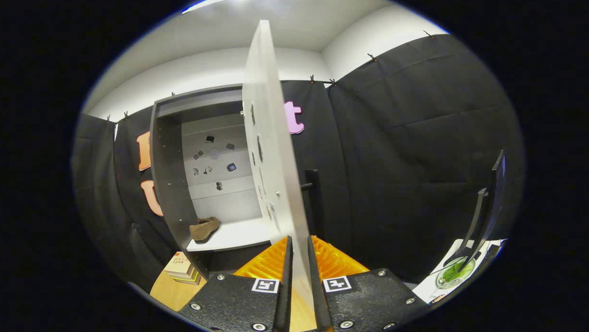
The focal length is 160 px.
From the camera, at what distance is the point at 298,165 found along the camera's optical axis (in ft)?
3.459

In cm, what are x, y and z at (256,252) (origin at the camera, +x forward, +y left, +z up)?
(62.9, 18.7, -47.1)

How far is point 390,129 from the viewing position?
2.675 ft

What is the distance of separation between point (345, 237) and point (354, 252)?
24.1 centimetres

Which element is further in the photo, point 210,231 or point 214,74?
point 214,74

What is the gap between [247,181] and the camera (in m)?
0.713

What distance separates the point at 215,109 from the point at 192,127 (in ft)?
0.735

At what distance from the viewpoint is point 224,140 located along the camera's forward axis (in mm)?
706

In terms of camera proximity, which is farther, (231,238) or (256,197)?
(256,197)

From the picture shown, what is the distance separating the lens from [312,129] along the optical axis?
1086 millimetres

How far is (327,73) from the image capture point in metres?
1.299

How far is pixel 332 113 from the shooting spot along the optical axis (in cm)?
113.5

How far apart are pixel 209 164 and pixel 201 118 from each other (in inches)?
10.44

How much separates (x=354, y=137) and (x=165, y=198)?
3.791 feet

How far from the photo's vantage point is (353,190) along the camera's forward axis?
43.79 inches

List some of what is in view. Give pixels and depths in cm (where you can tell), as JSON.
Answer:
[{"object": "dark handle", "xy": [311, 182]}, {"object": "cabinet door", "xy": [268, 151]}, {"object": "shoe cabinet", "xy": [170, 186], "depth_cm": 43.6}, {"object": "dark upright stand", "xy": [482, 210]}, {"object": "white shelf", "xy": [235, 235], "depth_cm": 48.8}, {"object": "wooden table", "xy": [170, 293]}]

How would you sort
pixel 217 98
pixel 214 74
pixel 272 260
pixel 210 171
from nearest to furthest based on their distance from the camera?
pixel 272 260 → pixel 217 98 → pixel 210 171 → pixel 214 74

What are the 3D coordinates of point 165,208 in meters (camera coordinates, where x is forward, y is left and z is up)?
(0.358, 0.418, -0.148)
